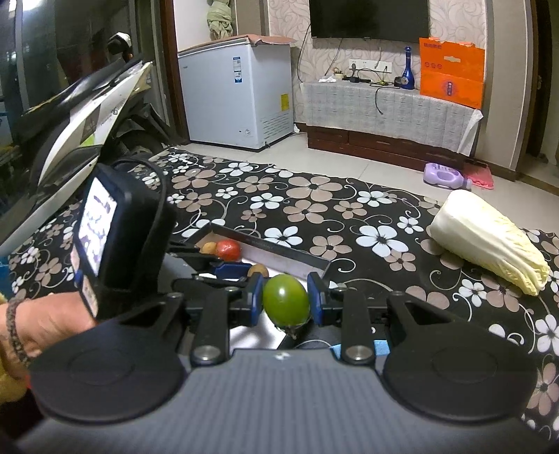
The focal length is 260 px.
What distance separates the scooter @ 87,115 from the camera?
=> 0.791 meters
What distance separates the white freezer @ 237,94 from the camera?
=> 1.712 meters
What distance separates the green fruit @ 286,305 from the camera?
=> 0.122 meters
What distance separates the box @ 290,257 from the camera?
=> 0.285 meters
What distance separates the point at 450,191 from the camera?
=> 1.295 meters
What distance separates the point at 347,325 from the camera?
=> 0.069 meters
